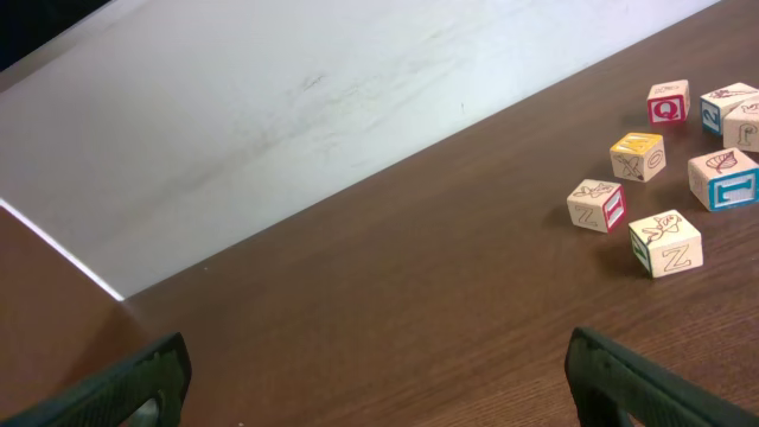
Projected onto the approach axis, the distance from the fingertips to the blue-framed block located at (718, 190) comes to 18.4 cm.
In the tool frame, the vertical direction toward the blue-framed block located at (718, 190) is down.
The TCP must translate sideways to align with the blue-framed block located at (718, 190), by 24.3 cm to the right.
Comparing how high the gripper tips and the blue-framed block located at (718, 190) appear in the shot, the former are lower.
